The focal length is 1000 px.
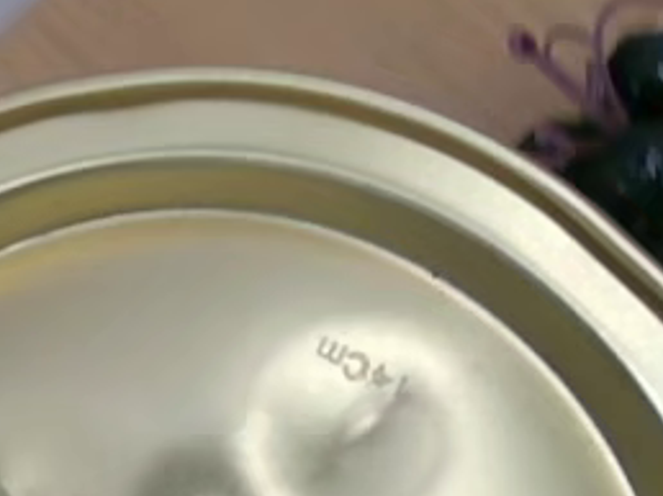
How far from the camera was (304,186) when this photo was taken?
14.1 cm

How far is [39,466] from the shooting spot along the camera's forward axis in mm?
142

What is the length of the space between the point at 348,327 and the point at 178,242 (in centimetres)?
2.7

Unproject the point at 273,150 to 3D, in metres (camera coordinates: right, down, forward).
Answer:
(-0.008, -0.013, 0.139)

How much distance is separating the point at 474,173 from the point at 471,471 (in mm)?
41

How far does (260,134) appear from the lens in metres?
0.140

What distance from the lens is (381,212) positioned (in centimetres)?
14.1

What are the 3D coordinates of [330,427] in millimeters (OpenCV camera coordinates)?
(0, 26, 141)

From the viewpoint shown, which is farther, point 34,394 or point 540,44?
point 540,44

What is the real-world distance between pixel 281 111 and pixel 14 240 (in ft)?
0.142

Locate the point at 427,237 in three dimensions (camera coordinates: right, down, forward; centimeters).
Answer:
(1.3, -0.1, 14.1)

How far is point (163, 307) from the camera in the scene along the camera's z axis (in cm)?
14.4

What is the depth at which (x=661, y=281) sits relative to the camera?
134 mm

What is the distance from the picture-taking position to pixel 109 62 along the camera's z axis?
31.1cm

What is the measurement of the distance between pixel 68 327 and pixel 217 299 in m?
0.022

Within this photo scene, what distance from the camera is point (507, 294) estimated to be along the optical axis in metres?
0.140

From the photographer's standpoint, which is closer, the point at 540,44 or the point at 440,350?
the point at 440,350

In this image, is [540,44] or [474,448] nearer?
[474,448]

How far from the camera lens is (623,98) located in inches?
9.36

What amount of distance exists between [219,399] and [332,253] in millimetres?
27
